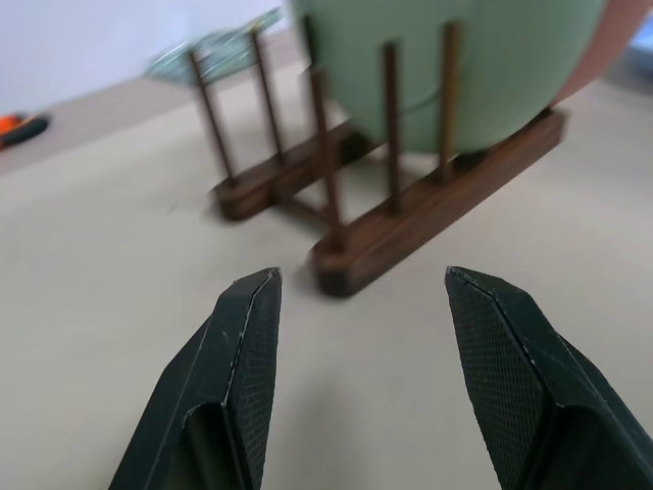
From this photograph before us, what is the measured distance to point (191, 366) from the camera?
0.217 ft

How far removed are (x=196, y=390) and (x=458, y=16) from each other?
0.578 ft

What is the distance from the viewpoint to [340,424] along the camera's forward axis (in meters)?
0.127

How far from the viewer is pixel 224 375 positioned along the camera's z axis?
2.49 inches

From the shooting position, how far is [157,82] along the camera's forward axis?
21.19 inches

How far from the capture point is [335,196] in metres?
0.163

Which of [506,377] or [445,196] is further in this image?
[445,196]

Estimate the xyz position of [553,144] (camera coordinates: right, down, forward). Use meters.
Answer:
(0.147, -0.066, 0.258)

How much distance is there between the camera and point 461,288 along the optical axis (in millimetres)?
94

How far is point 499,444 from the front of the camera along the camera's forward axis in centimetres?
7.5

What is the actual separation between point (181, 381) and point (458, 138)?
0.192m

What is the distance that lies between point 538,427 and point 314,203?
0.191 meters

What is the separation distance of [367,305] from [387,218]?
44mm

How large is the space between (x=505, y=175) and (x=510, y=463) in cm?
19.3

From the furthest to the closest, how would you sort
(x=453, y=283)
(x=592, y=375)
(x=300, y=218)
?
(x=300, y=218) → (x=453, y=283) → (x=592, y=375)

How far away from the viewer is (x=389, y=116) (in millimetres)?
168

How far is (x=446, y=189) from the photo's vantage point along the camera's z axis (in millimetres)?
207

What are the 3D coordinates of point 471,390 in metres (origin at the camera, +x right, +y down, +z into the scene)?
(0.032, 0.032, 0.089)

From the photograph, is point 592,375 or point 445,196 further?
point 445,196

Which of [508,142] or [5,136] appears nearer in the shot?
[508,142]

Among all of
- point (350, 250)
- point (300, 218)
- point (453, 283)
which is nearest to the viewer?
point (453, 283)

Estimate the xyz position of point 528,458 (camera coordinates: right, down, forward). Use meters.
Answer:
(0.033, 0.035, 0.065)

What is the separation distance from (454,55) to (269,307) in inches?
5.55
